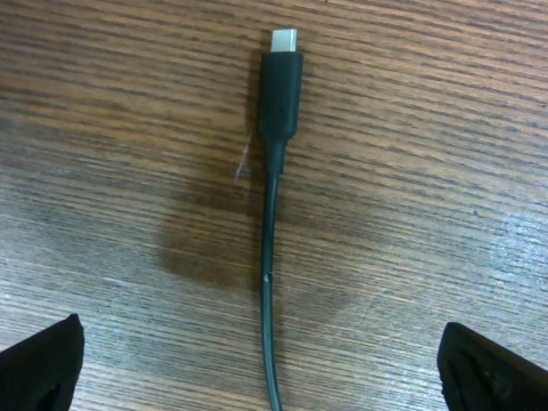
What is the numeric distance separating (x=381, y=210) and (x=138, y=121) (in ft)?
0.27

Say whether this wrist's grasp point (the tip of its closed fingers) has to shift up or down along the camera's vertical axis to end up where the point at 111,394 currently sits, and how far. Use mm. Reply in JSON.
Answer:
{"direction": "down", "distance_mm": 34}

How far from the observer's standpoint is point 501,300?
4.90 inches

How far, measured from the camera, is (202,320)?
0.414ft

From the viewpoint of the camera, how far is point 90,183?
118 mm

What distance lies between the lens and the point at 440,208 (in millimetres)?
119

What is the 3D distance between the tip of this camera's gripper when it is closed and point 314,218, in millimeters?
43

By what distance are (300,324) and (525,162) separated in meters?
0.09

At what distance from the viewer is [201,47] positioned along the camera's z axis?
111 mm

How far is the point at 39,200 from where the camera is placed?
11.9cm

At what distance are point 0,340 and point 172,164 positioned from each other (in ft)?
0.30

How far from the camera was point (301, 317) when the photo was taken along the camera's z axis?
0.13 m

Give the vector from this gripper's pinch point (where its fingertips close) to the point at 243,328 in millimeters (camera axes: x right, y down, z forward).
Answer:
(-7, 7, 32)

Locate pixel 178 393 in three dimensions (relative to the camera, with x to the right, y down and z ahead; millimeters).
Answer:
(-34, 67, 131)

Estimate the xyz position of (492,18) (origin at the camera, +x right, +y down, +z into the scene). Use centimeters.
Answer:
(6.4, -5.5, 11.0)

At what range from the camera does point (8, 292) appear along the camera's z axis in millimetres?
125

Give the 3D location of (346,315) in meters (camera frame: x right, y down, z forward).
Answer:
(0.024, 0.037, 0.126)

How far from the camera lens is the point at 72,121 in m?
0.12

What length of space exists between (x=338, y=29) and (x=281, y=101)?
0.095ft

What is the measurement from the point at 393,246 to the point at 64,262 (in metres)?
0.11

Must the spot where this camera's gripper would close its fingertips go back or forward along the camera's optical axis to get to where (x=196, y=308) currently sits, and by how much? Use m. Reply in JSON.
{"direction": "forward", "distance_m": 0.031}

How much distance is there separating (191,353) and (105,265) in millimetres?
42
